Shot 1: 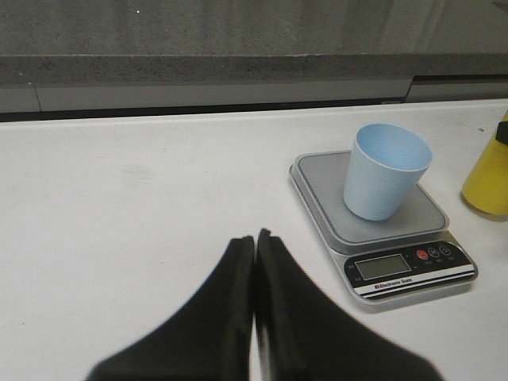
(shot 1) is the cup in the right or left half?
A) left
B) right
B
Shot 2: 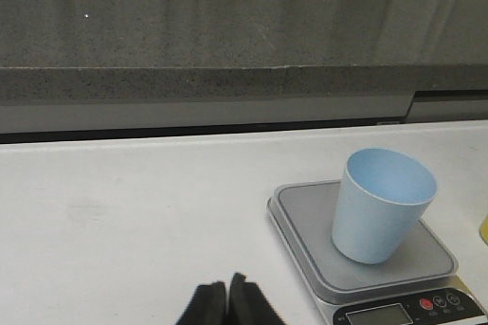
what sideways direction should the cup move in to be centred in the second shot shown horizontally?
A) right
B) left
B
